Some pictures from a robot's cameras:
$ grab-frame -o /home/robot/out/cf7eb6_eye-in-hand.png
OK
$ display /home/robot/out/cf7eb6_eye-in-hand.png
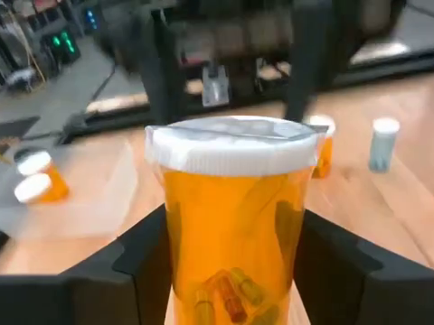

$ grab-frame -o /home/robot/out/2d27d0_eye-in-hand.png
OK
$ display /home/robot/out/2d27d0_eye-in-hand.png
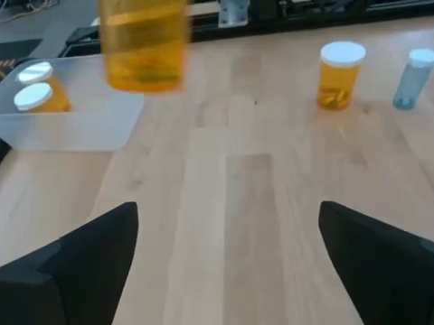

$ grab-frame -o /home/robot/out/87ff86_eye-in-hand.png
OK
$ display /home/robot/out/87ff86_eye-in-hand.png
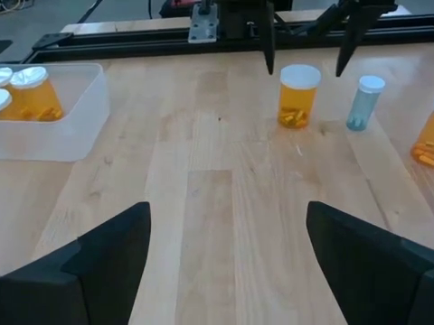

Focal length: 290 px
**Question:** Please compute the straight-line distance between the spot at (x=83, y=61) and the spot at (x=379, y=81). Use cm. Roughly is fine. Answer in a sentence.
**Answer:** The actual distance between the spot at (x=83, y=61) and the spot at (x=379, y=81) is close to 48 centimetres.

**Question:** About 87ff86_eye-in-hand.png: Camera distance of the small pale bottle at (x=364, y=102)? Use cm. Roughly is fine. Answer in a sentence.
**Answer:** The small pale bottle at (x=364, y=102) lies at roughly 34 centimetres from the camera.

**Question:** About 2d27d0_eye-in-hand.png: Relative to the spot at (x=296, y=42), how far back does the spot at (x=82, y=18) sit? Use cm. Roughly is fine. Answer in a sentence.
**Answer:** Compared with the spot at (x=296, y=42), the spot at (x=82, y=18) is farther from the lens by 255 centimetres.

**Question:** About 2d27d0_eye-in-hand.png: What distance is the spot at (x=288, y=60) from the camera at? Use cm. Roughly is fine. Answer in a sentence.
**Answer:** In camera coordinates, the spot at (x=288, y=60) has a depth of 44 centimetres.

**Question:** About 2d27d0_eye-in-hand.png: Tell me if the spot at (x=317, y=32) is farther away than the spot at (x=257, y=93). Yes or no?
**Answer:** yes

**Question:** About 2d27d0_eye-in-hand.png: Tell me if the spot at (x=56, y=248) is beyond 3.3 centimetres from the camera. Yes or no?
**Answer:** yes

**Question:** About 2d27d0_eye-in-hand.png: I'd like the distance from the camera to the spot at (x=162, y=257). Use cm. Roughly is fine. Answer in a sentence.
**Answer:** The distance from the camera to the spot at (x=162, y=257) comes out to 25 centimetres.

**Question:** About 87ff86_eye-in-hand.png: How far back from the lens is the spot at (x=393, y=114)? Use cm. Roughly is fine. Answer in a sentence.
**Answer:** The picture puts the spot at (x=393, y=114) at a depth of 38 centimetres.

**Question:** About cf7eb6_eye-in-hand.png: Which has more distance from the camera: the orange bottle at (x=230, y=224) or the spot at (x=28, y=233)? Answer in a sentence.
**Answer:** Given the spot at (x=28, y=233) and the orange bottle at (x=230, y=224), the farther one from the lens is the spot at (x=28, y=233).

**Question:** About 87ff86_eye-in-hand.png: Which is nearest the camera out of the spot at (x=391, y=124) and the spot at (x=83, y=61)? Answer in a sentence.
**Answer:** Weighing the spot at (x=391, y=124) against the spot at (x=83, y=61) for camera distance, the nearer is the spot at (x=391, y=124).

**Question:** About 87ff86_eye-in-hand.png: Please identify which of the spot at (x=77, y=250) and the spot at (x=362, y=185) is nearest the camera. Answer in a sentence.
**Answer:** Comparing how far the spot at (x=77, y=250) and the spot at (x=362, y=185) are from the camera, the nearer is the spot at (x=77, y=250).

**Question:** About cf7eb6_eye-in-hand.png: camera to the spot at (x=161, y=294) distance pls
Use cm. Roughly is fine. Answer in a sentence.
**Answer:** From the lens, the spot at (x=161, y=294) is about 8 centimetres away.

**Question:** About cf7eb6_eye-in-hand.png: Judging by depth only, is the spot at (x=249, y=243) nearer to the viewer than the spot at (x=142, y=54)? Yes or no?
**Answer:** yes

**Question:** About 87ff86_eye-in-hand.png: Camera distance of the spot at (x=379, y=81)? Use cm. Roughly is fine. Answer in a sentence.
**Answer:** From where the picture was taken, the spot at (x=379, y=81) is about 33 centimetres away.

